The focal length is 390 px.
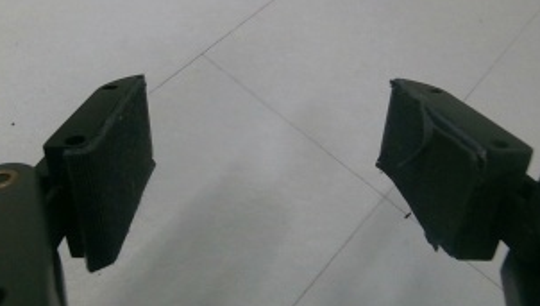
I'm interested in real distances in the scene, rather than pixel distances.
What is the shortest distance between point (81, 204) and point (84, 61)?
10.1 centimetres

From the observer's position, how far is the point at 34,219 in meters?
0.064

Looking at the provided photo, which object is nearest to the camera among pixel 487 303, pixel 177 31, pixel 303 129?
pixel 487 303

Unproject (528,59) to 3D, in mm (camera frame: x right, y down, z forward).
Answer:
(107, -39, 167)

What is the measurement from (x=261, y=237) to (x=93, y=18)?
12.4cm

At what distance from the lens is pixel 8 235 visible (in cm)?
6.0

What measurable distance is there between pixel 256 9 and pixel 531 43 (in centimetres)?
11.9

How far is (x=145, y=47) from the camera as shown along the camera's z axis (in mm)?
162

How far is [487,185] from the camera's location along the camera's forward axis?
0.076m

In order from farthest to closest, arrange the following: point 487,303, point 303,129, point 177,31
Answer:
1. point 177,31
2. point 303,129
3. point 487,303

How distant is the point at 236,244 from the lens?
12.5 cm

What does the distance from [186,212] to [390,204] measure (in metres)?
0.069

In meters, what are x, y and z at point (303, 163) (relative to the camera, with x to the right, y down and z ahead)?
(0.011, 0.004, 0.140)

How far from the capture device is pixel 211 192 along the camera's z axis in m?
0.133

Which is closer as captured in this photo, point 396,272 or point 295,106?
point 396,272

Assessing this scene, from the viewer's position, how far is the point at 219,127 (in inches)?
5.72

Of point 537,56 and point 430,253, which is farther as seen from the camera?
point 537,56

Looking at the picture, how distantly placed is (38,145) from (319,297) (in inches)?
4.39

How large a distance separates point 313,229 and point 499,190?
0.205ft

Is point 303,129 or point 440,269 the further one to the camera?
point 303,129

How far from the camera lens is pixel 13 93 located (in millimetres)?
147

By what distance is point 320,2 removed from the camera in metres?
0.179

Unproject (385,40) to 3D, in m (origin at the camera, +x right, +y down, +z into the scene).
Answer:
(0.049, -0.049, 0.169)
